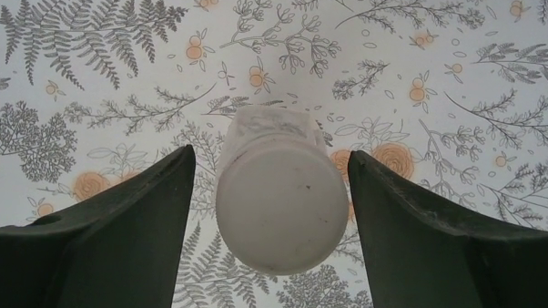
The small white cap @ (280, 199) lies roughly 3.2 centimetres from the fingertips.
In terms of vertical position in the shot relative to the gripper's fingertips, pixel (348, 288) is further down.
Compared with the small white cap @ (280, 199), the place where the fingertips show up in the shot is higher.
